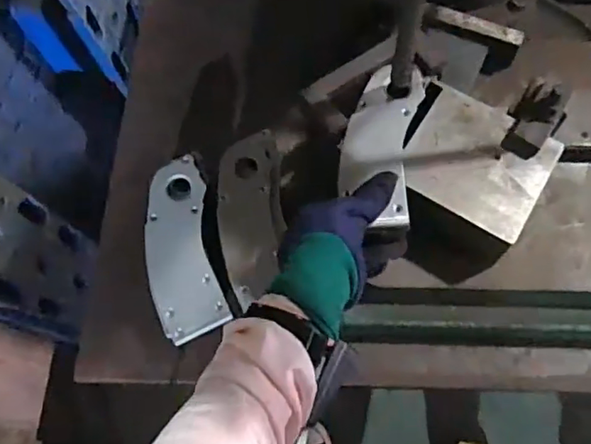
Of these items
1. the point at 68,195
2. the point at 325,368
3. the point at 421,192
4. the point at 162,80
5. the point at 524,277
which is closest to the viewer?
the point at 325,368

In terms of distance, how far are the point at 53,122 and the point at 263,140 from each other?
22.99 inches

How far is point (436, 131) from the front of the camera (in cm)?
52.6

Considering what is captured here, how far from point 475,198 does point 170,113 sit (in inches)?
15.69

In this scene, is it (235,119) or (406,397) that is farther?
(406,397)

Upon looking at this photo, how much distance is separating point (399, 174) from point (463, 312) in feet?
0.57

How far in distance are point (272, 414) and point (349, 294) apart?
118 mm

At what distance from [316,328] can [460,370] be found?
9.99 inches

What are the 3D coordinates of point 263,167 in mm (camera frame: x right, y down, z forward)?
(-33, -58, 591)

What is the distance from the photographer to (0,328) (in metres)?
1.07

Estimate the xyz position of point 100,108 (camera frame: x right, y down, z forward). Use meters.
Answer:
(-0.379, -0.224, 1.110)

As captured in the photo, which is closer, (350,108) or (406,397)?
(350,108)

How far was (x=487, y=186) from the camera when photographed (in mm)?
504

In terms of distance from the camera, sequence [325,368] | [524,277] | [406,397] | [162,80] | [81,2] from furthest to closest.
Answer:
[406,397], [81,2], [162,80], [524,277], [325,368]

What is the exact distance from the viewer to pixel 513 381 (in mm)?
603

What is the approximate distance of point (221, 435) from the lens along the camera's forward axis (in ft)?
1.18

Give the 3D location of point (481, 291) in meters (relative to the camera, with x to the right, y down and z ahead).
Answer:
(0.190, 0.070, 0.575)

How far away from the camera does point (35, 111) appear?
96.6 centimetres

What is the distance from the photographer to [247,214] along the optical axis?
587 millimetres

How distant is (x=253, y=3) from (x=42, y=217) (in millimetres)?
425

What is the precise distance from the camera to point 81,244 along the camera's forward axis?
942 millimetres

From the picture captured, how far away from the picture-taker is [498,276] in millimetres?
565

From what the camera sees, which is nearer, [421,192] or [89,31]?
[421,192]
